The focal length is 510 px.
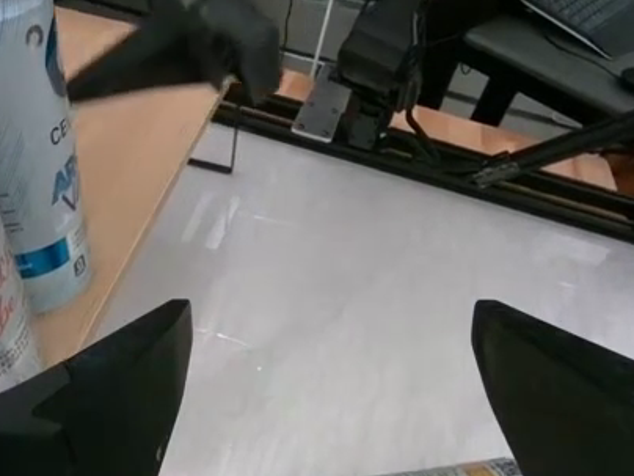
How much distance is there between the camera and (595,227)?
612 millimetres

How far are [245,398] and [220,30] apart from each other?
0.905 ft

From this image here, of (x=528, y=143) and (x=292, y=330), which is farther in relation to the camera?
(x=528, y=143)

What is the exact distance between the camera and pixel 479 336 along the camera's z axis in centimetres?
10.6

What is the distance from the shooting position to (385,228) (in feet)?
1.811

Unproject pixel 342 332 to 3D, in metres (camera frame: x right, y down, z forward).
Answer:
(0.022, 0.083, 0.452)

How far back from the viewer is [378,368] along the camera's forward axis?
17.11 inches

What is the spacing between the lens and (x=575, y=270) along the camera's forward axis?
1.858 ft

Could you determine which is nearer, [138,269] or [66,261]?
[66,261]

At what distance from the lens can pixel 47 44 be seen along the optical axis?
6.58 inches

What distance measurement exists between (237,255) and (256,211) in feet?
0.213

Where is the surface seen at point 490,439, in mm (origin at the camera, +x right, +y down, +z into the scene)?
(136, 159, 411)

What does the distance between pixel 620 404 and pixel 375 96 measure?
527 mm

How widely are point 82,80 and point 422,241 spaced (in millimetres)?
400

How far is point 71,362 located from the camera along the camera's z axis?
0.242 feet

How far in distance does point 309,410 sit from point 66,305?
21.6 cm

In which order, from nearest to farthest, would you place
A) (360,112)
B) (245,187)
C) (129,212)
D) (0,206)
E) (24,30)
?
(24,30) < (0,206) < (129,212) < (245,187) < (360,112)

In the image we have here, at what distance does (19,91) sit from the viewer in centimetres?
16.1

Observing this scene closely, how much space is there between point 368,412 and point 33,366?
268 mm

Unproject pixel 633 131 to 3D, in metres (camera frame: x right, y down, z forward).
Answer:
(0.307, -0.105, 0.511)

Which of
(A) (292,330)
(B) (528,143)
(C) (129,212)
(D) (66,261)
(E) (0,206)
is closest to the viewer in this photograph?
(E) (0,206)

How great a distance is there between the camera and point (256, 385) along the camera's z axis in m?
0.400

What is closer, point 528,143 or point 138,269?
point 138,269
